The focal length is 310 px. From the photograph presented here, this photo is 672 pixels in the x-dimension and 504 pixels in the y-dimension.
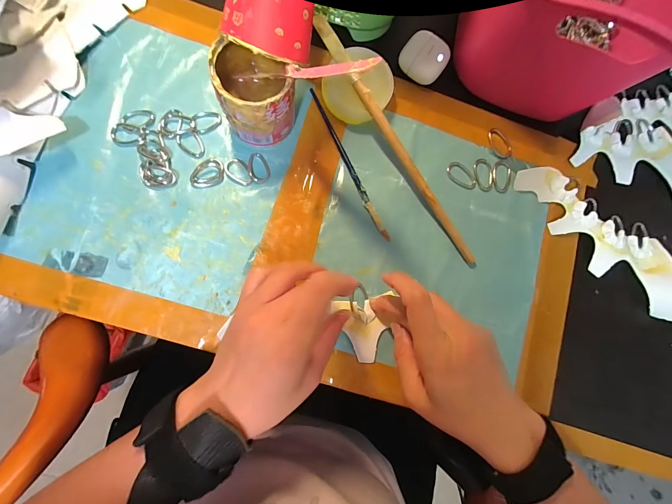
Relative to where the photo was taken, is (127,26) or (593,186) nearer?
(127,26)

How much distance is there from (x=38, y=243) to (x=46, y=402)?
0.569ft

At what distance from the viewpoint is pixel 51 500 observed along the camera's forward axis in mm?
185

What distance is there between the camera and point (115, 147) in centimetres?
27.9

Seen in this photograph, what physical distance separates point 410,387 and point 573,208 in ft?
0.888

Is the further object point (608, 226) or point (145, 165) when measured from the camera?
point (608, 226)

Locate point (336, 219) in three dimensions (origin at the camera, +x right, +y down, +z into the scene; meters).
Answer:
(0.000, -0.031, 0.301)

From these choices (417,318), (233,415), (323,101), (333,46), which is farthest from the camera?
(323,101)

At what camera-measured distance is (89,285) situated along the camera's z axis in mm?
264

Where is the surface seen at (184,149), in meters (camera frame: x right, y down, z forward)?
(-0.142, -0.096, 0.288)

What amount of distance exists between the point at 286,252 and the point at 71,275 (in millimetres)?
181

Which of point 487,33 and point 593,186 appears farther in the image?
point 593,186

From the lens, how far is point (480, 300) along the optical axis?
30.9 centimetres

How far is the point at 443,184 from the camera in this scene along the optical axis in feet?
1.046

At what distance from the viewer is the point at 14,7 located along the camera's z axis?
0.828 ft

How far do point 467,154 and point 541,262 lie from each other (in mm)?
139

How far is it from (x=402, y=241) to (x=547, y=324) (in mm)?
173

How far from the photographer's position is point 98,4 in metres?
0.278

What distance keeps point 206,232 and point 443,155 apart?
0.814 ft

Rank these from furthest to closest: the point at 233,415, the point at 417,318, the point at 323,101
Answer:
the point at 323,101
the point at 417,318
the point at 233,415

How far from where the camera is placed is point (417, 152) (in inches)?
12.53

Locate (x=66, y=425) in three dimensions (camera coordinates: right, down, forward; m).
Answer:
(-0.280, 0.180, 0.320)

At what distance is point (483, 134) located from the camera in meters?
0.332
